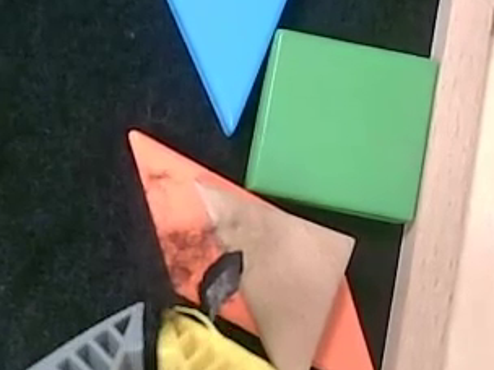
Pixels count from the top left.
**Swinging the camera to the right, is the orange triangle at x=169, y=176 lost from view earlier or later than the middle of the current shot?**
earlier

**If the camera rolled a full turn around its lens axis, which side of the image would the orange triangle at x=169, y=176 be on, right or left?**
left

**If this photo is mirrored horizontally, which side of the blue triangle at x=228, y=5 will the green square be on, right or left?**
left

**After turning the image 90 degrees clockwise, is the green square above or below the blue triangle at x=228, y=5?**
below

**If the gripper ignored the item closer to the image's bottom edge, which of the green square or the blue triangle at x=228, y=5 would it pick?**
the blue triangle

